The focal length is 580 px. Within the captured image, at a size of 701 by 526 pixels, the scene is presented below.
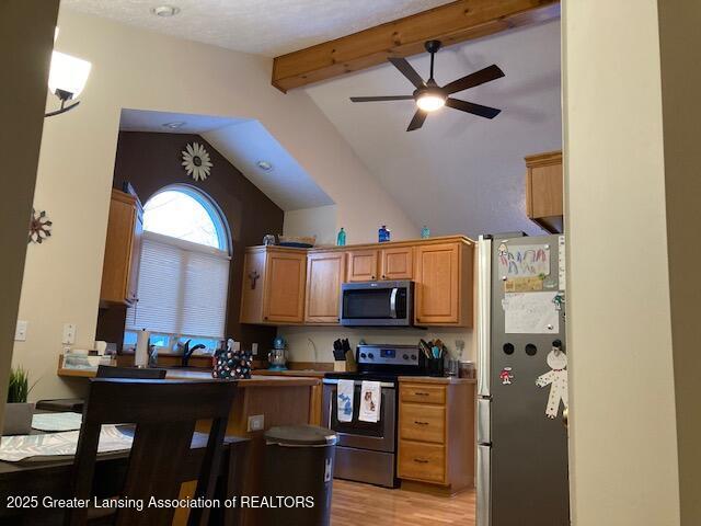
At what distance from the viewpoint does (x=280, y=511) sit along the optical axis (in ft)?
9.05

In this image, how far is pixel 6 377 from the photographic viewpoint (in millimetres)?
573

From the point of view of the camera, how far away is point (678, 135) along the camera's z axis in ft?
2.96

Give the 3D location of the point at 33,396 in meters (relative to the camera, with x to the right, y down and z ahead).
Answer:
(-2.02, 0.85, 3.71)

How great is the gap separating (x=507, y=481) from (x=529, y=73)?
138 inches

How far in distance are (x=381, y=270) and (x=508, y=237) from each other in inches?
94.2

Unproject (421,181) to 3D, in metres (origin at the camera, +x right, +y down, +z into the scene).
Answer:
(0.82, -0.95, 6.73)

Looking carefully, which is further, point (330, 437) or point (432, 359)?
point (432, 359)

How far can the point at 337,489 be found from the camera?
4496 mm

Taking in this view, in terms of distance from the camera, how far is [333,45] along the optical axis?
521 cm

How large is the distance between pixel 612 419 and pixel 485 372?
2361 millimetres

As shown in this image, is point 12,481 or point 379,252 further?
point 379,252

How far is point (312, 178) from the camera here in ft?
20.0

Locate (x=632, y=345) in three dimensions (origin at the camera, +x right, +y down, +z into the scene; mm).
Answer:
(425, 125, 876)

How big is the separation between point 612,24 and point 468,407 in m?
4.27

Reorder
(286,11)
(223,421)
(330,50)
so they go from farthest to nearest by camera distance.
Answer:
(330,50) > (286,11) > (223,421)

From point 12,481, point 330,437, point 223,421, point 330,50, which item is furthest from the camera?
point 330,50

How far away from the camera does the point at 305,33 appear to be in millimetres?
4969

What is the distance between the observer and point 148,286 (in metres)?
5.36

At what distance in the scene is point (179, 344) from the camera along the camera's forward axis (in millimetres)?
5570

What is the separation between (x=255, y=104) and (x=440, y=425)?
10.8 ft

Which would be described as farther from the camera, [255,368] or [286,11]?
[255,368]

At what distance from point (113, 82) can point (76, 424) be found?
3224 mm
